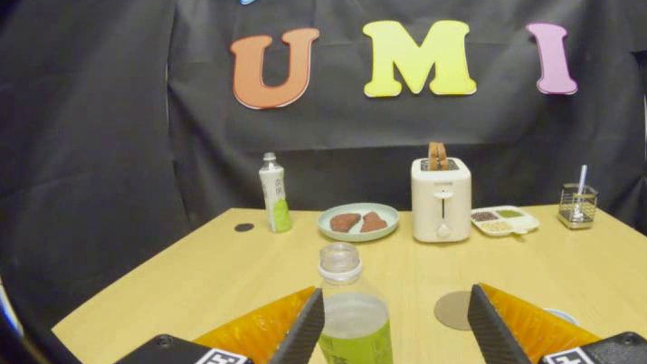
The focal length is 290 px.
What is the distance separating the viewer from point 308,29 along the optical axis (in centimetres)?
84.5

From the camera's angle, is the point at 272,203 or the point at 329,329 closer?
the point at 329,329

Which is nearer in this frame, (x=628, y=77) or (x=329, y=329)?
(x=329, y=329)

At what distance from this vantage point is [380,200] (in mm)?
859

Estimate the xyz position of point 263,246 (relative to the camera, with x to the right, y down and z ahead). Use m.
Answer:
(-0.137, 0.160, 0.623)

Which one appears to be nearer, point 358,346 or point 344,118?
point 358,346

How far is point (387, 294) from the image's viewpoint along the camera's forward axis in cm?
39.0

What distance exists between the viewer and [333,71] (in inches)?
33.26

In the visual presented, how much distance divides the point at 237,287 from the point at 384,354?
0.331 metres

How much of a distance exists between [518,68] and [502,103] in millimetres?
155

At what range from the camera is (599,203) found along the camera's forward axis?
2.172 ft

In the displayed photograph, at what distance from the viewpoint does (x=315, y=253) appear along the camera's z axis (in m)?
0.573

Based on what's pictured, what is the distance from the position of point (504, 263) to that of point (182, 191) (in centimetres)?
99.0

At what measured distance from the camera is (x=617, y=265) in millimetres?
282

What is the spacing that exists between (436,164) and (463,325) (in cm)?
41.3

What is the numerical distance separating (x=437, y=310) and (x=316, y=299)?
27.4 centimetres

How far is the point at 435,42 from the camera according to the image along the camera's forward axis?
75.9cm

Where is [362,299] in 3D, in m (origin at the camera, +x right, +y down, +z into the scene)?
(0.021, 0.086, 0.172)

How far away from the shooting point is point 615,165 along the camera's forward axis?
2.036 ft

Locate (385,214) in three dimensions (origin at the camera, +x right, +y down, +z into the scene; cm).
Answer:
(15.5, 9.4, 72.8)

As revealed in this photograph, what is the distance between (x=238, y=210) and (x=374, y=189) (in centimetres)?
44.4
